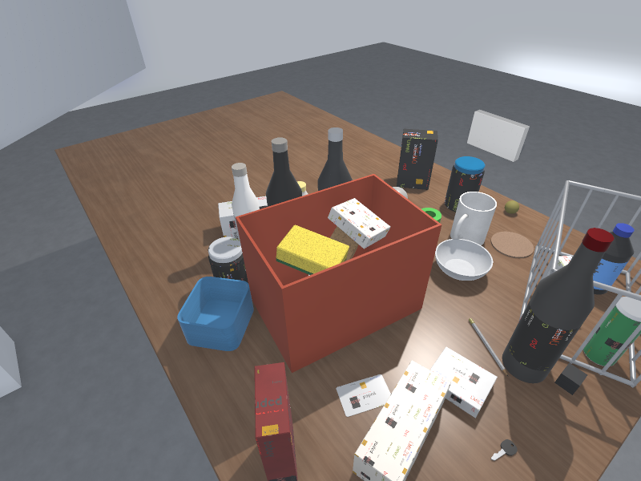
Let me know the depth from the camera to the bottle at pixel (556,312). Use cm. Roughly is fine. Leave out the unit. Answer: 55
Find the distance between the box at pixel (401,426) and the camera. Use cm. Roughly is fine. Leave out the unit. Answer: 54
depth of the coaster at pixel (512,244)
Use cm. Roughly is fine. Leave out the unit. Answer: 93
